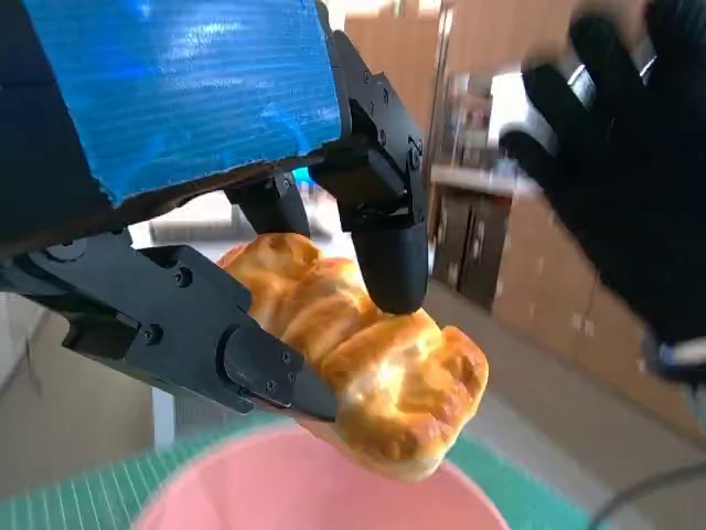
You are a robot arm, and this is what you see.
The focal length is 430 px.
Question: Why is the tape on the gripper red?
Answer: The tape on the gripper is not red; it is blue.

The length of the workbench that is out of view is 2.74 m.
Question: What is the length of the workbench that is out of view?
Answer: The workbench that is out of view is 2.74 m long.

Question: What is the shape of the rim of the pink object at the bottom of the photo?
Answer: The rim of the pink object is rounded.

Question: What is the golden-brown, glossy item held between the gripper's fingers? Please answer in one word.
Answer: Bread

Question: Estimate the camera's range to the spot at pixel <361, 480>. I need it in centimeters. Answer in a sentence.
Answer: Its depth is about 28.4 cm.

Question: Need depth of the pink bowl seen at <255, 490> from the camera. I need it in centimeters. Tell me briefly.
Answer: Depth: 27.2 cm.

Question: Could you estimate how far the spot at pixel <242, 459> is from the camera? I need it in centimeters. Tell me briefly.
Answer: 27.1 cm.

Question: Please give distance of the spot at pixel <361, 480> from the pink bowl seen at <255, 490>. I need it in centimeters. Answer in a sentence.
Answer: That's roughly 6.8 cm.

